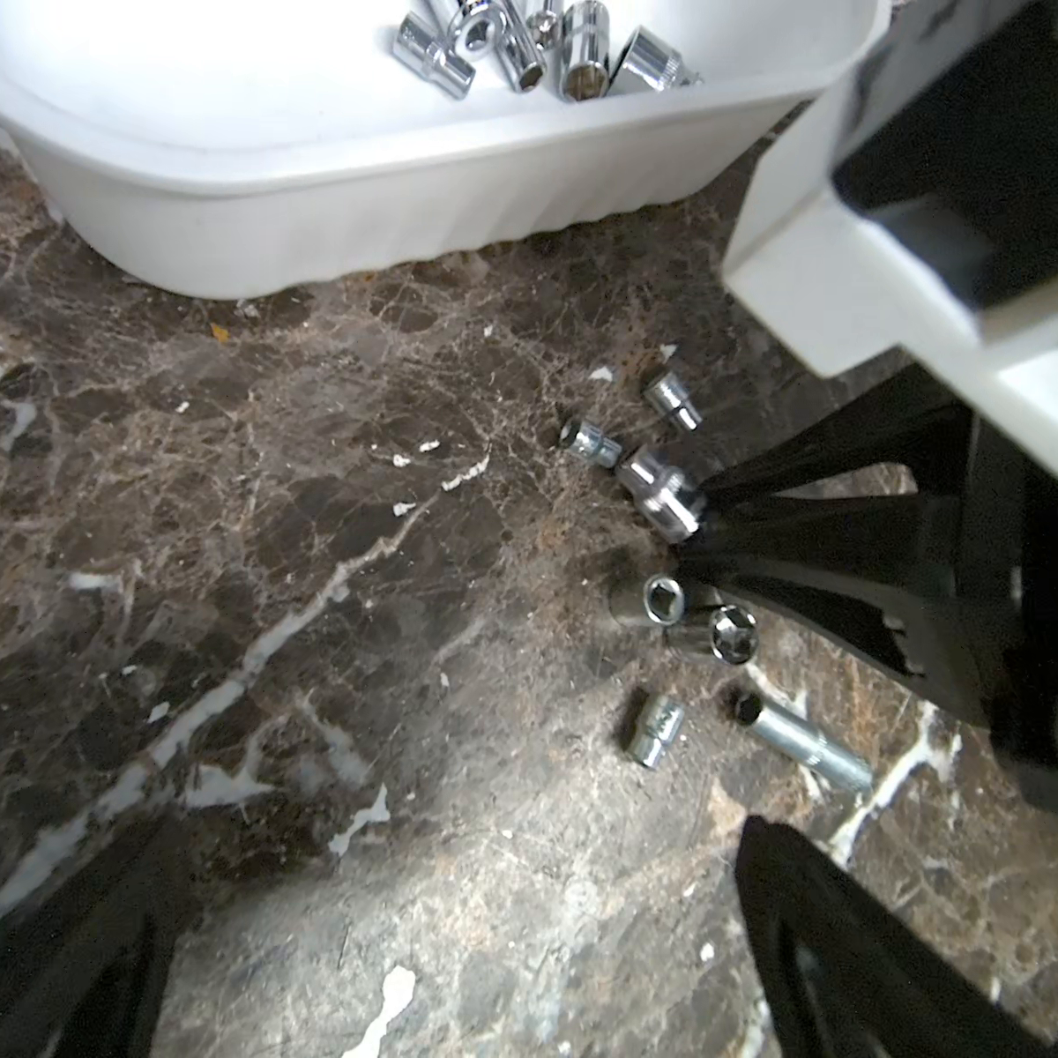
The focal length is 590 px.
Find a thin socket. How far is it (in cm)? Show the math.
Position in the image: (776, 725)
Edges: (736, 699), (872, 785)
Size in pixels = √((872 − 736)² + (785 − 699)²) = 161 px
True size ≈ 5.2 cm
Distance from the camera = focal length × true size / size in pixels = 590 × 5.2 / 161 = 19.1 cm
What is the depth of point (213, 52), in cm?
16.9
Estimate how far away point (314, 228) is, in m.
0.135
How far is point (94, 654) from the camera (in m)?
0.136
